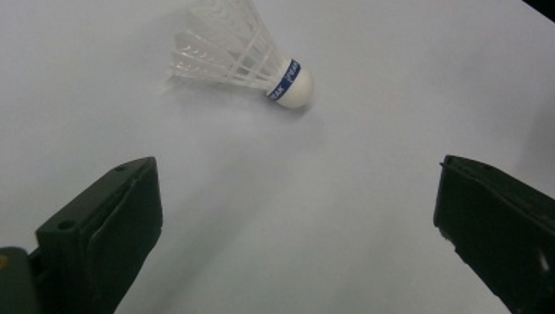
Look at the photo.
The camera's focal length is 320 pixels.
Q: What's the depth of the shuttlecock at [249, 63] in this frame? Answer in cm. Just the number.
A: 16.8
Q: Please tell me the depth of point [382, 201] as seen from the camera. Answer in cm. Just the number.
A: 18.8
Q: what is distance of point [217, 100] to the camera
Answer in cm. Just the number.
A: 18.7
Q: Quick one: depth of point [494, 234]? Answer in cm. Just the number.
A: 6.8
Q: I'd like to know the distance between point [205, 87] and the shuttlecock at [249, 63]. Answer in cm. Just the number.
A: 3.6
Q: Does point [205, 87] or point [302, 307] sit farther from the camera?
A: point [205, 87]
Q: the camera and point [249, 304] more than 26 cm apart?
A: no
